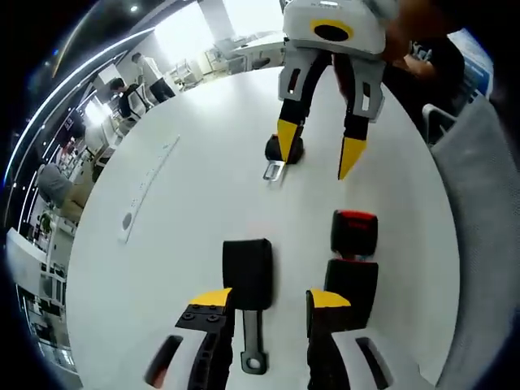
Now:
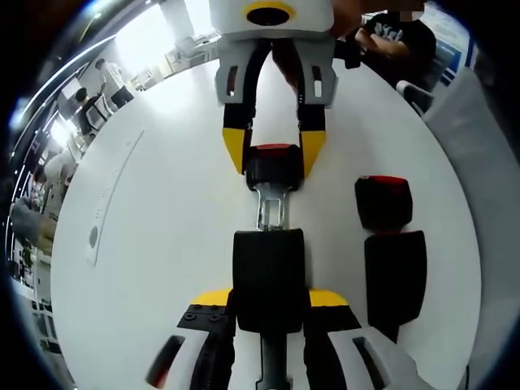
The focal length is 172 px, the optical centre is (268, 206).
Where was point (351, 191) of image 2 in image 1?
[332, 218]
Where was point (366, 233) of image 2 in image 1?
[331, 255]
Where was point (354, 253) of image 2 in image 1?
[319, 267]
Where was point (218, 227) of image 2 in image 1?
[227, 226]
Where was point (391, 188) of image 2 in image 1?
[358, 222]
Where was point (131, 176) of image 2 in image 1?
[168, 172]
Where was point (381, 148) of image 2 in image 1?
[375, 183]
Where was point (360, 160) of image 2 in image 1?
[350, 192]
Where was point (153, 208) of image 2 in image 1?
[183, 202]
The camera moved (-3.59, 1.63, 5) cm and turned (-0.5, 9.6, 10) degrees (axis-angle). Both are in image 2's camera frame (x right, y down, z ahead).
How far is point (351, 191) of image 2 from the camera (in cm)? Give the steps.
Match in image 1: (332, 218)
Lens distortion: too large to triangulate
Estimated depth ≈ 14.9 cm
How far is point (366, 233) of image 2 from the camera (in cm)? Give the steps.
Match in image 1: (331, 255)
Lens distortion: too large to triangulate
Estimated depth ≈ 13.1 cm
